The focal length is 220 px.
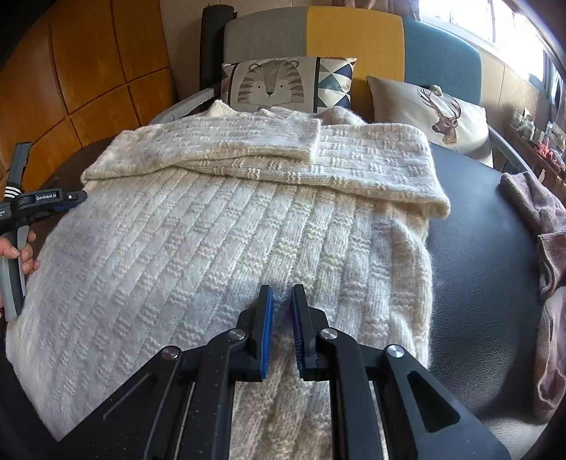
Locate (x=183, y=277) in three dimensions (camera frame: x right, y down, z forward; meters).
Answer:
(-0.062, 0.026, 0.128)

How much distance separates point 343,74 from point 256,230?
0.716 meters

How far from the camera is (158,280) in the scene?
0.127 meters

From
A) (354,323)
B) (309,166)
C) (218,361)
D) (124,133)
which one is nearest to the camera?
(218,361)

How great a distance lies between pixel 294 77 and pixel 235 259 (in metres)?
0.724

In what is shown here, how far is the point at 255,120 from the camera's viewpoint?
0.236 m

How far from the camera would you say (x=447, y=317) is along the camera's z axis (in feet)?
0.358

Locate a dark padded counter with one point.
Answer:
[478,269]

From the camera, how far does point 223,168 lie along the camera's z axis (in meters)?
0.196

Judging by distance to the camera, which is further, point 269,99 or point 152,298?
point 269,99

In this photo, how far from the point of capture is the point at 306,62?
56.2cm

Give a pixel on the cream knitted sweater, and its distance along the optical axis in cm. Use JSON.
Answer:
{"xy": [212, 248], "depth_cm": 14.2}

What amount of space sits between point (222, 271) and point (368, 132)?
21.3cm

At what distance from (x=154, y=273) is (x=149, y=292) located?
1.5 centimetres

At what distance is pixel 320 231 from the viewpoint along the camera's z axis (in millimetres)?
146

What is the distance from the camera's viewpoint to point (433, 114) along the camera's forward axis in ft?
1.555

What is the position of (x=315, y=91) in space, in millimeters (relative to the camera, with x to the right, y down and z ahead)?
(115, -481, 592)

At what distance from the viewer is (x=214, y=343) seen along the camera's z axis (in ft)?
0.238

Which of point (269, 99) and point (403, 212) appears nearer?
point (403, 212)

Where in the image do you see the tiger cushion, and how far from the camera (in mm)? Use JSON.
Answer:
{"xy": [272, 85], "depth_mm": 622}
